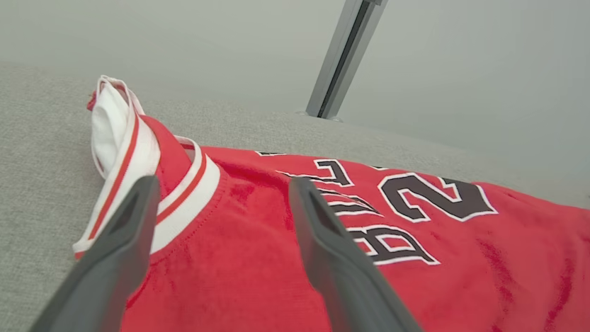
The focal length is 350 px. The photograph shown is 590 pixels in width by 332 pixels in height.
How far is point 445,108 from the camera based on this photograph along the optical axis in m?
0.790

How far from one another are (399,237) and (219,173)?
0.392 feet

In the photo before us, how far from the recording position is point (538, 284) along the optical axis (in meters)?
0.232

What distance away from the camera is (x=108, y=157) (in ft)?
0.618

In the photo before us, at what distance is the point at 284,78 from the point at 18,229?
578mm

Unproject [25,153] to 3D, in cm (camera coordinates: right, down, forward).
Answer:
(-19.3, -0.9, 22.1)

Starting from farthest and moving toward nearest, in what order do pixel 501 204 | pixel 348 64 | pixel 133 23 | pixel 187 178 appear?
pixel 348 64
pixel 133 23
pixel 501 204
pixel 187 178

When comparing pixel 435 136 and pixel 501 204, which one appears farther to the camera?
pixel 435 136

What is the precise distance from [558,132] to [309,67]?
1.938 feet

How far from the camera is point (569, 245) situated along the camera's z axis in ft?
0.877

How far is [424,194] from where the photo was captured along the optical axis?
275mm

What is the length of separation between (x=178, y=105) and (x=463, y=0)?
57.6 cm

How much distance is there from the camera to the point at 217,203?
19.7 centimetres

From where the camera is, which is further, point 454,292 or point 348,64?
point 348,64

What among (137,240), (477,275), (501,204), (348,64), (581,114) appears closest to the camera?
(137,240)

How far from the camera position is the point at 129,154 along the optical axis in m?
0.180

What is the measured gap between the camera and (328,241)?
0.266 feet

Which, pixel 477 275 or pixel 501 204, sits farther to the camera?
pixel 501 204

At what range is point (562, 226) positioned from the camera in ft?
0.917

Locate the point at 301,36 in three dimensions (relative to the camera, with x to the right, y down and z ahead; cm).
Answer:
(1.2, -24.2, 65.1)

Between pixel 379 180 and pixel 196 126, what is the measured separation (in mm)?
169

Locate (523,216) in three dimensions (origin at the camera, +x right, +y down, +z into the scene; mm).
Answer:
(165, 36, 279)

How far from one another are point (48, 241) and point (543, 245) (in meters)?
0.315
